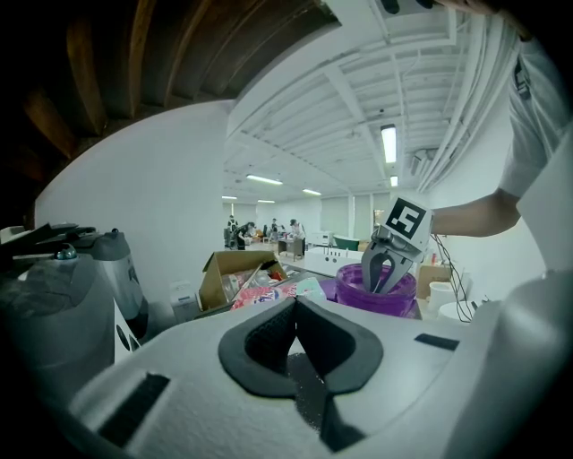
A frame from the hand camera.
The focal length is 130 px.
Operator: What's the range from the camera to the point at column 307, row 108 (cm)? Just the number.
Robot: 142
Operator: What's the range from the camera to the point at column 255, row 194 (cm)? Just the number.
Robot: 493
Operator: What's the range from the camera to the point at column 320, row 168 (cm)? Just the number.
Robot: 346
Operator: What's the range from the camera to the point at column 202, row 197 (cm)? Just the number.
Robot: 110
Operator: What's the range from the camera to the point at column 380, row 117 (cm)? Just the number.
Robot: 134
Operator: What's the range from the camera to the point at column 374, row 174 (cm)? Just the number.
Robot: 354
